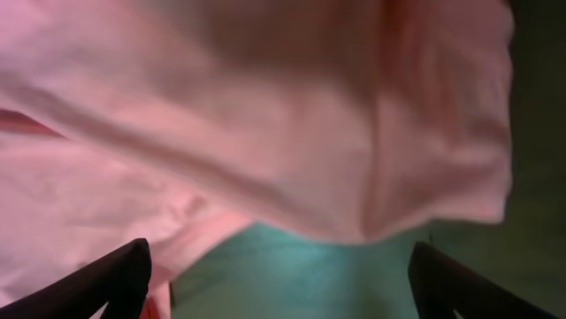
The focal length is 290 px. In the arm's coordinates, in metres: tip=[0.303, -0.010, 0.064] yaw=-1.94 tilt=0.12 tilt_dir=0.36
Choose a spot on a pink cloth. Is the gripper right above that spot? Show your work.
Pink cloth: at (313, 110)
Where the gripper would land: (291, 178)
Error right in the picture ~ 0.010 m
Error up in the picture ~ 0.039 m
Picture right, in the arm's axes = (cos(yaw), sin(yaw)) = (cos(-1.94), sin(-1.94)) = (-0.361, -0.933)
Picture up, in the arm's axes = (-sin(yaw), cos(yaw)) = (0.933, -0.361)
Move = error right * picture right + error up * picture up = 0.010 * (-0.361, -0.933) + 0.039 * (0.933, -0.361) = (0.033, -0.023) m
Target = tip + move = (0.303, -0.010) + (0.033, -0.023) = (0.336, -0.033) m
Distance to move = sqrt(0.033**2 + (-0.023)**2) = 0.040 m
Lined up (within 0.02 m)? 0.040 >= 0.02, so no
